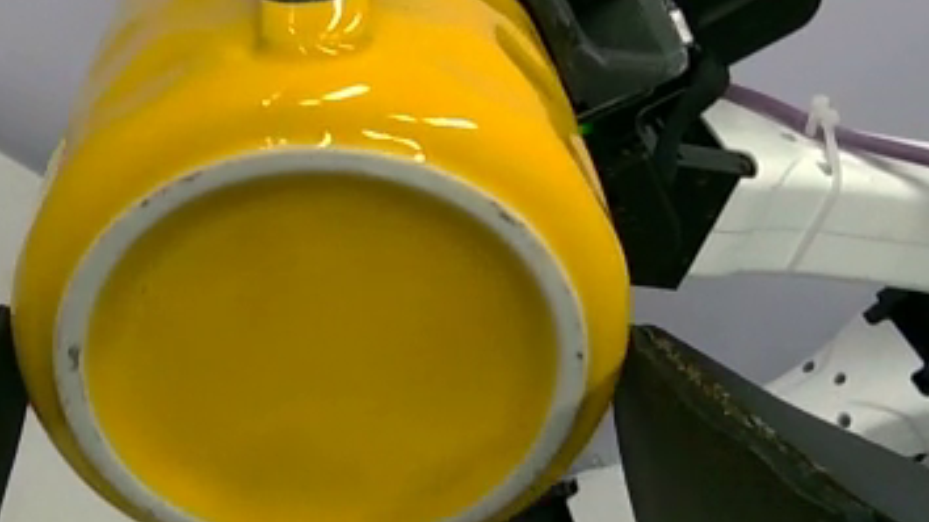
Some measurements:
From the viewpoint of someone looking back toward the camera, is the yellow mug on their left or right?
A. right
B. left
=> A.
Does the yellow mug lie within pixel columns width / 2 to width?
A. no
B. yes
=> A.
